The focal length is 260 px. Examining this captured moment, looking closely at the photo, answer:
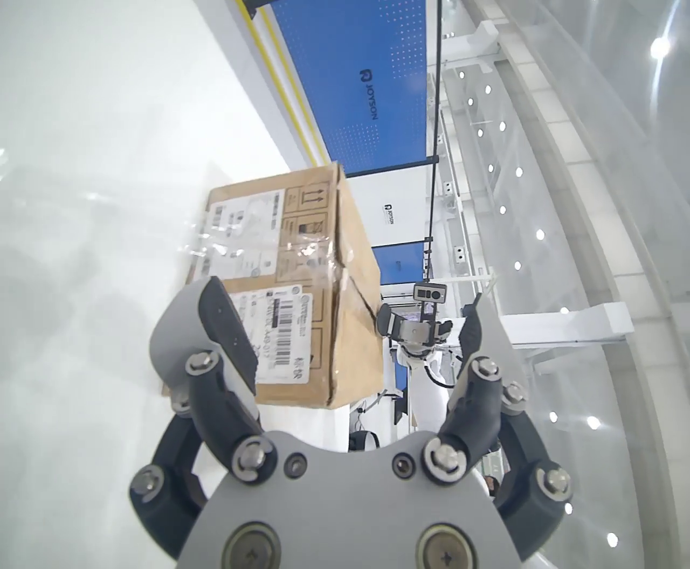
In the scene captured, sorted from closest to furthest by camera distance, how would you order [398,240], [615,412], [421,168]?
[421,168], [398,240], [615,412]

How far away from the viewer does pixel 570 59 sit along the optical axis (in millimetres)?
6202

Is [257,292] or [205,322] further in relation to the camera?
[257,292]

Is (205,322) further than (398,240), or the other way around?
(398,240)

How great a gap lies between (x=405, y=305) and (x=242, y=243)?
5613 mm

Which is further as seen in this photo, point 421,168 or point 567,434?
point 567,434

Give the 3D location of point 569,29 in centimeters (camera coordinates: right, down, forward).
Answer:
(590.0, -691.7, 601.7)

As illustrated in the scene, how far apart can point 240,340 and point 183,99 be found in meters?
0.324

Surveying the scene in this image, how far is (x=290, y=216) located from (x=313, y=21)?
6.723ft

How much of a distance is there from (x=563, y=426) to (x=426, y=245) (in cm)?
632.7

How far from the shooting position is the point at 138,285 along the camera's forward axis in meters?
0.221

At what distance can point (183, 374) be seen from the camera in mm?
80

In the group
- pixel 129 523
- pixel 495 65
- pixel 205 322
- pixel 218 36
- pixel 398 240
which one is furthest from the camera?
pixel 495 65

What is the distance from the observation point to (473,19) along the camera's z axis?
8428 millimetres

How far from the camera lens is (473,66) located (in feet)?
27.605

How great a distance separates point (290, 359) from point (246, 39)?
2.028 metres

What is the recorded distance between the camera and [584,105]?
6008mm

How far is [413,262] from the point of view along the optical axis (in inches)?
160.28

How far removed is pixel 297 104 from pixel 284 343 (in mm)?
2386

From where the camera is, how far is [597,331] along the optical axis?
4857mm

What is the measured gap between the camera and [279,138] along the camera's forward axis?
1787mm

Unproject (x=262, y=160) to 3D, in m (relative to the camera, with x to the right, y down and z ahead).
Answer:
(-0.152, -0.212, 0.434)

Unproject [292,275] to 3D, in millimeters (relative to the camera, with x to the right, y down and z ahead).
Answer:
(-54, -9, 241)
